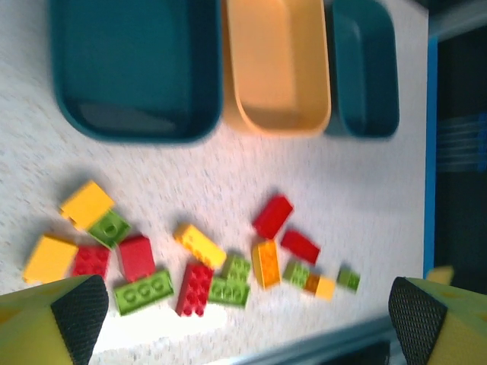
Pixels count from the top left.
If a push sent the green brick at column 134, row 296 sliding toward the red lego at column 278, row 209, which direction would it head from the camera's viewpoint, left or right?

right

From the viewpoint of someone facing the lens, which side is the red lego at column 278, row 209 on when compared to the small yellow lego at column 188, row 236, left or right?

left

